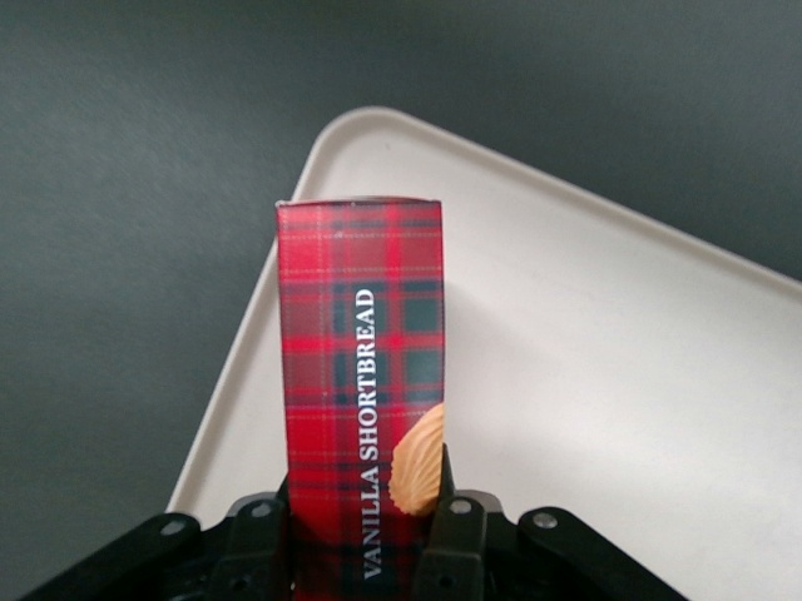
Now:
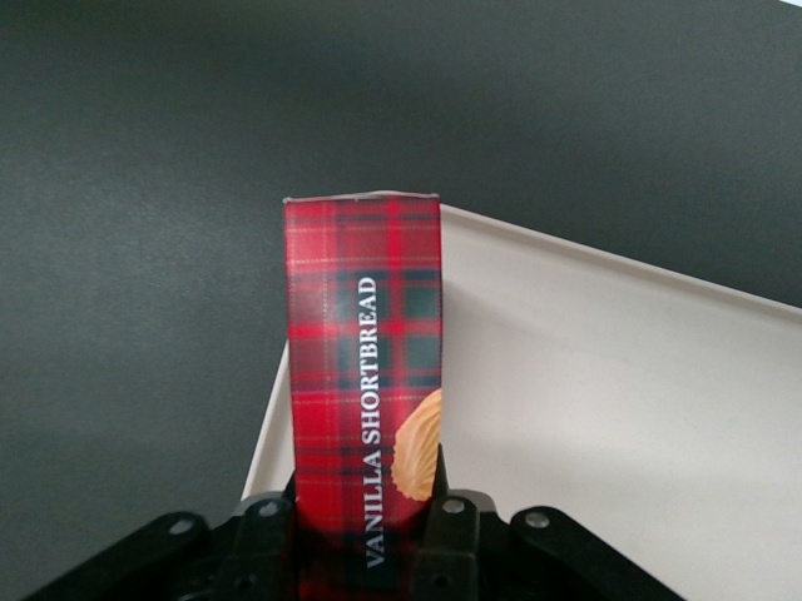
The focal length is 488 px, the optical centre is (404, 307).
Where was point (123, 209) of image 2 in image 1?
[133, 100]
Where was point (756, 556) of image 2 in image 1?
[682, 484]
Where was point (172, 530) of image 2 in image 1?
on the gripper
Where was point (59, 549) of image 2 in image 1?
[52, 403]
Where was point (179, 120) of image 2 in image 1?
[194, 21]
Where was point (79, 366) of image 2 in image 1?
[81, 241]
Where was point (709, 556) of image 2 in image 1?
[641, 480]
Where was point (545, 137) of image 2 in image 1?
[540, 79]
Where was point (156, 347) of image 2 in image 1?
[153, 232]
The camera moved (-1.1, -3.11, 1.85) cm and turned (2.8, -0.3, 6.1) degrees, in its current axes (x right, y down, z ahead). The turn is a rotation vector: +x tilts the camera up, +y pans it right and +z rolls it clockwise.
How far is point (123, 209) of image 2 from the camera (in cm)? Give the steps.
Match in image 1: (133, 100)
Lens distortion: small
With the camera's turn undone = (133, 100) rotated by (-2.8, 0.3, -6.1) degrees = (122, 157)
Disparity in y = 157 − 209 = -52 px
Pixels from centre = 157 − 307 = -150 px
Depth = (focal length × move down − pixels from centre × move ahead) / disparity = (488 × (-3.11) − (-150) × 1.85) / (-52) = (-1517.68 − (-277.5)) / (-52) = -1240.18 / (-52) = 23.8 cm
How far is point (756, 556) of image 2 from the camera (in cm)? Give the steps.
Match in image 1: (682, 484)
Lens distortion: small
With the camera's turn undone = (682, 484) rotated by (-2.8, 0.3, -6.1) degrees = (709, 480)
Disparity in y = 480 − 556 = -76 px
Pixels from centre = 480 − 307 = 173 px
Depth = (focal length × move down − pixels from centre × move ahead) / disparity = (488 × (-3.11) − 173 × 1.85) / (-76) = (-1517.68 − 320.05) / (-76) = -1837.73 / (-76) = 24.2 cm
